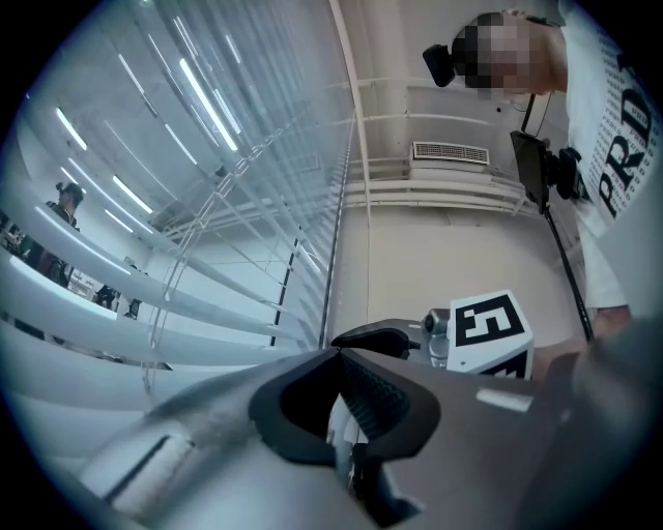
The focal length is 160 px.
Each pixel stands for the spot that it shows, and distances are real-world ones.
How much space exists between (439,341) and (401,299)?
144.1 cm

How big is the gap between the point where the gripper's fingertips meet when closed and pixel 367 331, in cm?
8.2

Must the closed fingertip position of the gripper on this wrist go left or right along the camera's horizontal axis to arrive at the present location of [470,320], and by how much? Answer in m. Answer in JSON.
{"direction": "right", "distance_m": 0.105}

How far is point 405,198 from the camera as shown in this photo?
159.4 centimetres

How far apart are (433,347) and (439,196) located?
198.9cm

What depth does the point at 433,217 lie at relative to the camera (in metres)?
1.866

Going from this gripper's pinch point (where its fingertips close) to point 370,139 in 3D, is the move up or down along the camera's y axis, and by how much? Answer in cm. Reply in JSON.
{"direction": "up", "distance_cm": 167.8}

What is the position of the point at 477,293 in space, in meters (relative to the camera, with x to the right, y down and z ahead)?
(1.515, 0.288, 1.312)

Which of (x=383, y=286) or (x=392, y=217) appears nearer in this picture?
(x=383, y=286)

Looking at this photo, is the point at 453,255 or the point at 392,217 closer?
the point at 453,255

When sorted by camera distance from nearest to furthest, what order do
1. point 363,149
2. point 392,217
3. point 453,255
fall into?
1. point 363,149
2. point 453,255
3. point 392,217

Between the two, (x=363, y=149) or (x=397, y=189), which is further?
(x=397, y=189)

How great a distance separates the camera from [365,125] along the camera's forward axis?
149.8cm

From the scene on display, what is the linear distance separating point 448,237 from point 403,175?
3.204 ft

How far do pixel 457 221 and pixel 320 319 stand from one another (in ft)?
8.036

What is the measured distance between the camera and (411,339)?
14.9cm

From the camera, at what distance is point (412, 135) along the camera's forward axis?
146.9cm

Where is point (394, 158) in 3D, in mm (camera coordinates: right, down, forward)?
(721, -1304, 1605)

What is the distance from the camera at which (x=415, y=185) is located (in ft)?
4.756

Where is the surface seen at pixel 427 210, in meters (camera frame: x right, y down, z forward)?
(1.306, -0.789, 1.947)

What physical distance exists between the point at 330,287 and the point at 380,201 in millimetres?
1759

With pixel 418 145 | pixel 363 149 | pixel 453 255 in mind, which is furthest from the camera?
pixel 453 255

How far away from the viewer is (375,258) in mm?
1669

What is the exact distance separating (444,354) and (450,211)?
8.331ft

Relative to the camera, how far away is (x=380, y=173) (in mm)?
1793

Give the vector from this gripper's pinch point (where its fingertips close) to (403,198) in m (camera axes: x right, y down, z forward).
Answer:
(0.769, -0.825, 1.488)

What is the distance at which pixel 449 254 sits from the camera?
1.570 meters
